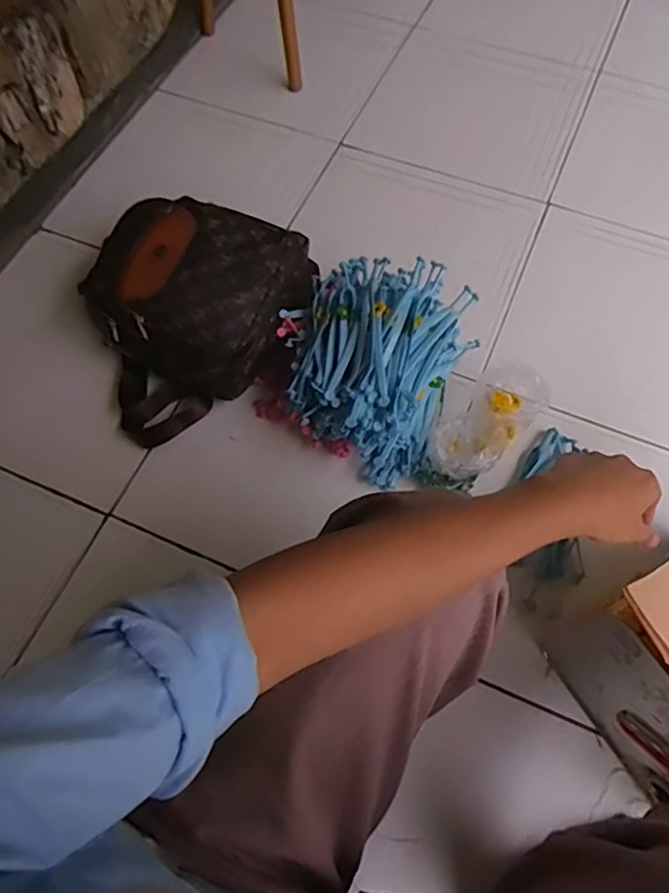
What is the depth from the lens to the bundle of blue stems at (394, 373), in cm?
81.5
